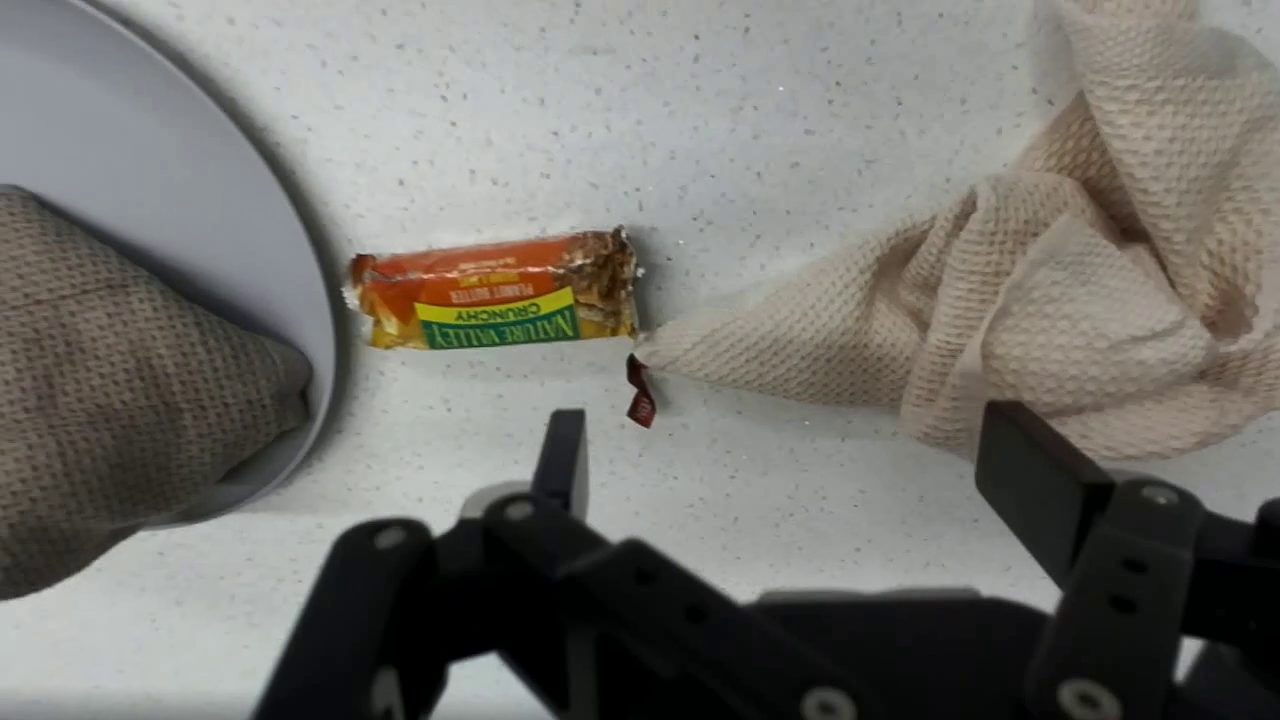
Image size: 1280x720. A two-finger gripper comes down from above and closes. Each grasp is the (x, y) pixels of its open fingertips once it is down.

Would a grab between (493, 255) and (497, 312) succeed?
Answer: No

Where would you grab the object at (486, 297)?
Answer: [[495, 356], [513, 205]]

